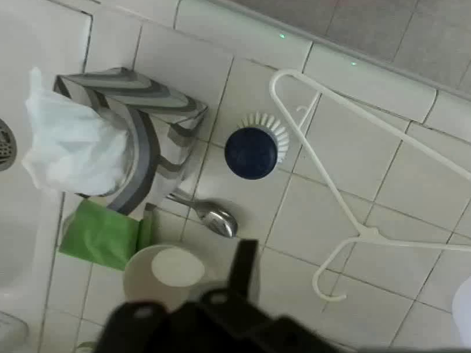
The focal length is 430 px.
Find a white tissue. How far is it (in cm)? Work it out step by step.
Location: (74, 161)
Opposite edges: (32, 130), (127, 136)
Span in the image = sqrt((127 - 32)^2 + (136 - 130)^2) = 95 px
Actual span ≈ 8.3 cm
Depth = focal length * actual span / span in the image = 430 * 8.3 / 95 = 37.6 cm
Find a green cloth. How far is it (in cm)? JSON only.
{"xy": [104, 237], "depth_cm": 57.2}
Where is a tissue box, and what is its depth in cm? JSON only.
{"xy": [161, 114], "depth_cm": 40.9}
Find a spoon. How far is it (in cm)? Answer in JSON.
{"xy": [216, 217], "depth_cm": 54.6}
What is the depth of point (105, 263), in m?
0.59
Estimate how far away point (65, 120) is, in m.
0.35
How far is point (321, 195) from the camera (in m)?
0.55
